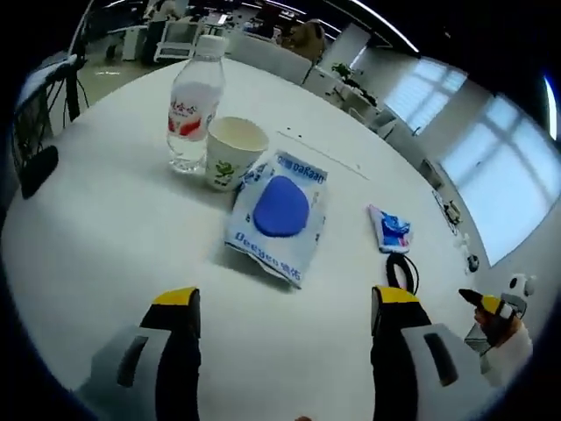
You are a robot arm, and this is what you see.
Of the paper cup near x=232, y=151 and point x=208, y=340, the camera is closer to point x=208, y=340.
Seen from the camera, the flat packet near x=279, y=215 lies at a depth of 25 cm.
Between point x=214, y=316 and the small blue pouch near x=390, y=230, the greater distance from the camera belongs to the small blue pouch near x=390, y=230.
Out of point x=378, y=74 and point x=405, y=83, the one further from the camera is point x=378, y=74.
In this image, the depth of point x=223, y=362 is roughly 12 cm.
